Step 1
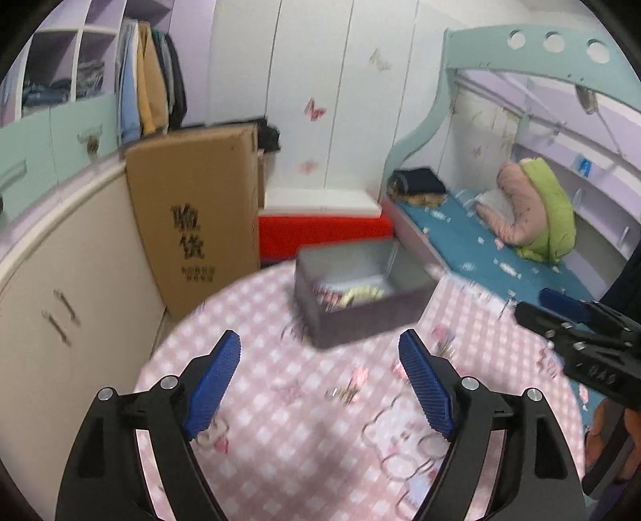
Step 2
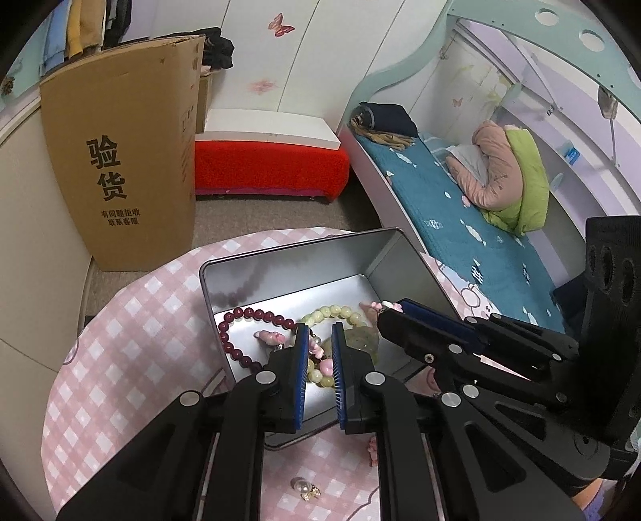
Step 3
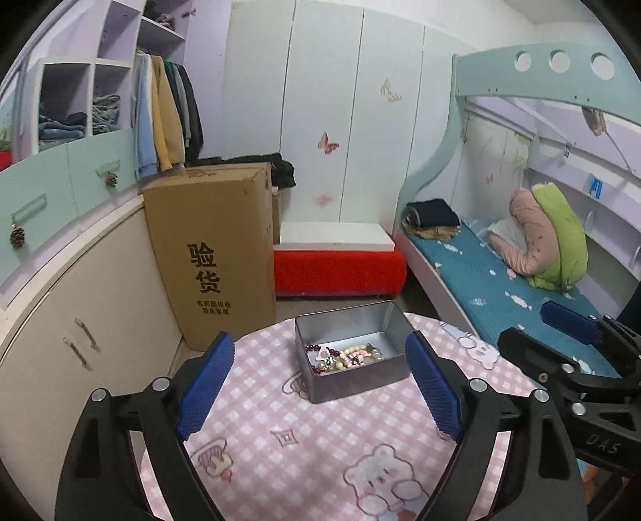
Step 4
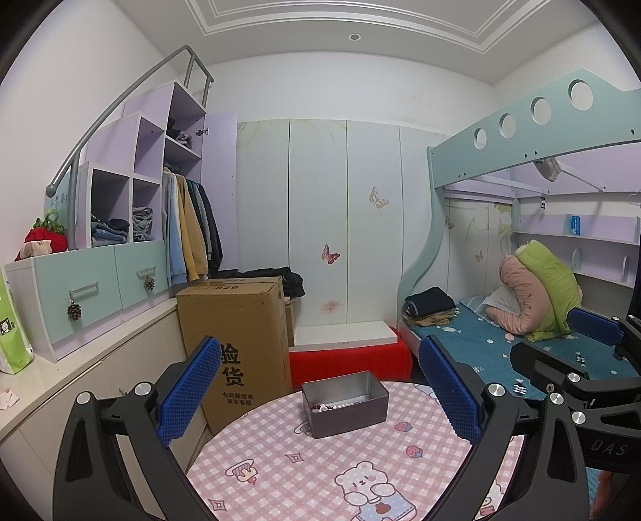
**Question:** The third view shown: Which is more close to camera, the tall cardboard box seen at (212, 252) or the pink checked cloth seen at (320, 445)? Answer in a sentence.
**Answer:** I'd say the pink checked cloth.

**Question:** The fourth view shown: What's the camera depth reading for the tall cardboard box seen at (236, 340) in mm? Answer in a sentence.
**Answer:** It's 973 mm away.

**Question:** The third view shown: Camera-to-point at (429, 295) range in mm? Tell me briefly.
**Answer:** Roughly 1176 mm.

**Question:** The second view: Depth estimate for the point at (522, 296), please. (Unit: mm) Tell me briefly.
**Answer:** Around 858 mm.

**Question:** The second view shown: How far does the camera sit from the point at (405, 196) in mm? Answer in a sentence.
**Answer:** The camera is 932 mm from the point at (405, 196).

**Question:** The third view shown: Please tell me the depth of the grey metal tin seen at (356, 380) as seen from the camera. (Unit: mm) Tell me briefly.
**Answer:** Depth: 263 mm.

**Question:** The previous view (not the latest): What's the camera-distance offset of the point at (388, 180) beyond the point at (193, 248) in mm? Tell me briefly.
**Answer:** 664 mm.

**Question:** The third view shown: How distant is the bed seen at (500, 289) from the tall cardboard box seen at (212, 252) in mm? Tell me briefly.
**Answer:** Approximately 1302 mm.

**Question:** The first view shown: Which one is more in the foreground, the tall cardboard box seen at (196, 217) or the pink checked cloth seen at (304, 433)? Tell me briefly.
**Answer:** Closer: the pink checked cloth

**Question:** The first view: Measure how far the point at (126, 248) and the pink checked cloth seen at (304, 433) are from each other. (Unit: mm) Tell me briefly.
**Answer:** Around 877 mm.

